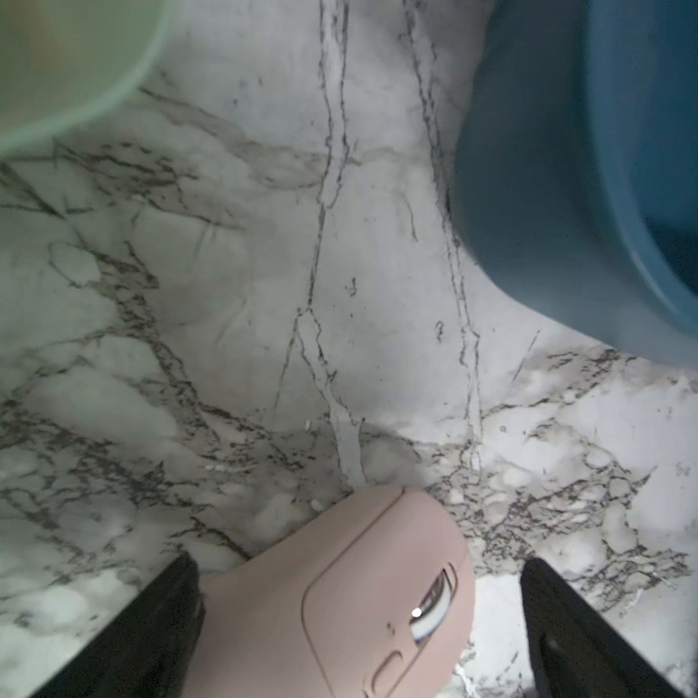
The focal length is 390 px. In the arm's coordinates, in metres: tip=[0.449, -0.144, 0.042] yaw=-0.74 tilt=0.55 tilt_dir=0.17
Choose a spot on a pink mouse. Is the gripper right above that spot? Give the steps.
Pink mouse: at (342, 616)
Where the gripper would land: (348, 570)
Gap right in the image ≈ -0.003 m
Gap up in the image ≈ -0.008 m
Image right, in the arm's axes = (cos(yaw), sin(yaw)) = (cos(-0.74), sin(-0.74)) = (0.738, -0.674)
Image up, in the arm's axes = (-sin(yaw), cos(yaw)) = (0.674, 0.738)
Move = gap right * image right + gap up * image up = -0.003 * (0.738, -0.674) + (-0.008) * (0.674, 0.738) = (-0.008, -0.004) m
Goal = tip + move = (0.449, -0.144) + (-0.008, -0.004) = (0.441, -0.148) m
Length of the move = sqrt((-0.008)^2 + (-0.004)^2) = 0.009 m
Lined up (within 0.02 m)? 0.009 < 0.02, so yes
